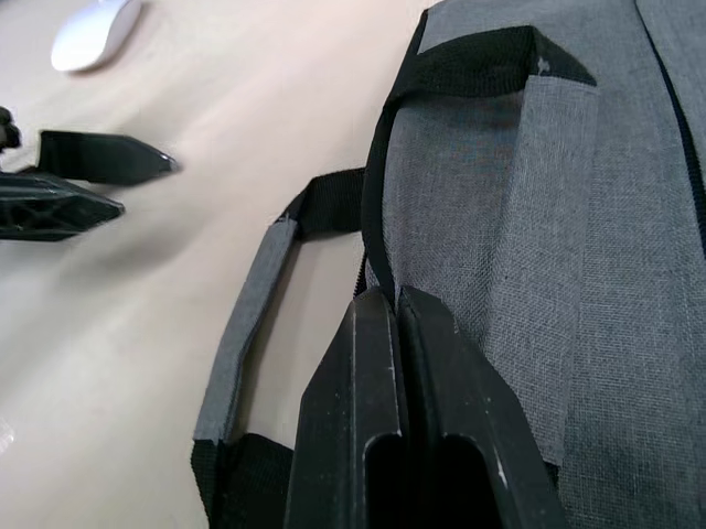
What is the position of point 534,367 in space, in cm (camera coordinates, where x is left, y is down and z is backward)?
(-3.5, 2.0, -8.2)

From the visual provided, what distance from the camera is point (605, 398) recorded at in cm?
8.4

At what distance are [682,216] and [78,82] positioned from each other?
1.366 ft

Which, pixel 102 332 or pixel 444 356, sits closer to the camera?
pixel 444 356

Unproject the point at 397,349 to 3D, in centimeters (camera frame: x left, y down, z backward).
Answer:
(-0.8, 1.4, -7.1)

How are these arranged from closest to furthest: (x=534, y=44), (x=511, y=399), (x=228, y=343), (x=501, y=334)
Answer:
(x=511, y=399) < (x=501, y=334) < (x=534, y=44) < (x=228, y=343)

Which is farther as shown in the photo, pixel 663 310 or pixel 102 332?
pixel 102 332

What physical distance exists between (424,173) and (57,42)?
1.375 feet

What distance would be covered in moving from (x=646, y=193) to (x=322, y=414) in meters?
0.10

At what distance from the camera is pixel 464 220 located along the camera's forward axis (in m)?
0.11

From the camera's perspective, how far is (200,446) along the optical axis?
14.2cm

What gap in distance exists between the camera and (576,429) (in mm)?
83

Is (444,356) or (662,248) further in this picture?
(662,248)

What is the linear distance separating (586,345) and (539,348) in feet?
0.05

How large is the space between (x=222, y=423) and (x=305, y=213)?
9.2 cm

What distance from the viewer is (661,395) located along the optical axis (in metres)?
0.08

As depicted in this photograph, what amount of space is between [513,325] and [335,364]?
40mm

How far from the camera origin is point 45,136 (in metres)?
0.25

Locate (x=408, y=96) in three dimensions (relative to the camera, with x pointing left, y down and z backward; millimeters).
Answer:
(-19, -54, -138)

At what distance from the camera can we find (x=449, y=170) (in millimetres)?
126

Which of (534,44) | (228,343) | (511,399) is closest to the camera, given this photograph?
(511,399)

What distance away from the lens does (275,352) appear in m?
0.17

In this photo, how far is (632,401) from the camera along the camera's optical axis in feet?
0.27
